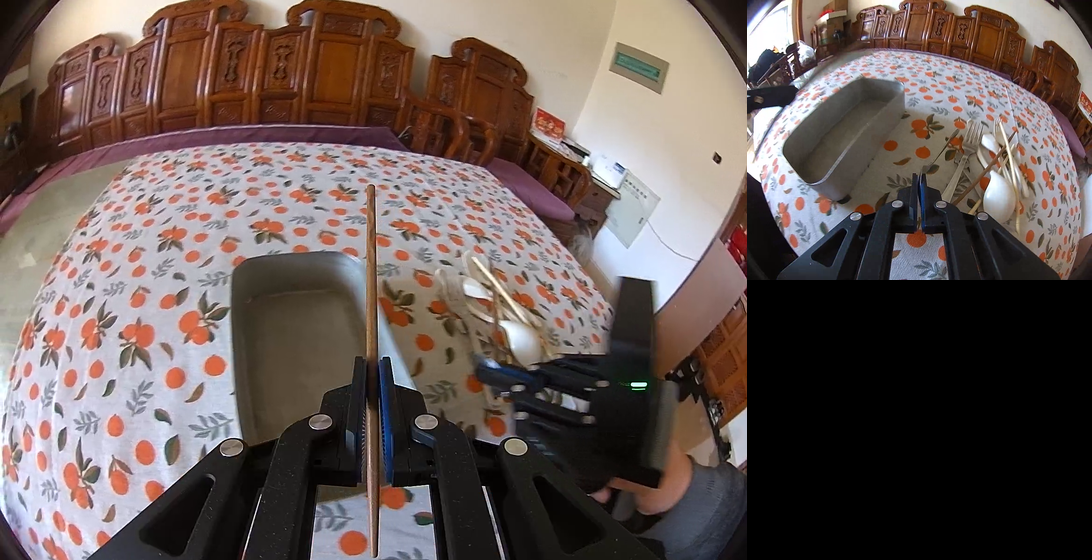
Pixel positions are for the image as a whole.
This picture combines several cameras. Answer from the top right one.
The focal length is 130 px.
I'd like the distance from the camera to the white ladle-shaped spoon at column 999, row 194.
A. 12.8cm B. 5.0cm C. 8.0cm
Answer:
A.
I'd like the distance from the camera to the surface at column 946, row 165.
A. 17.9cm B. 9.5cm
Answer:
A.
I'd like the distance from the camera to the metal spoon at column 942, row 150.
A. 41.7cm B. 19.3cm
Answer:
B.
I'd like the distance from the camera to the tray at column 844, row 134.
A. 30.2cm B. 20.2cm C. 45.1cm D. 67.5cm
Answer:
B.
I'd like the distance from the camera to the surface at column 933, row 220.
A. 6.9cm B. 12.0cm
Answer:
A.
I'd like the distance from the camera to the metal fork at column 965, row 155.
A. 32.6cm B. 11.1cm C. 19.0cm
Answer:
C.
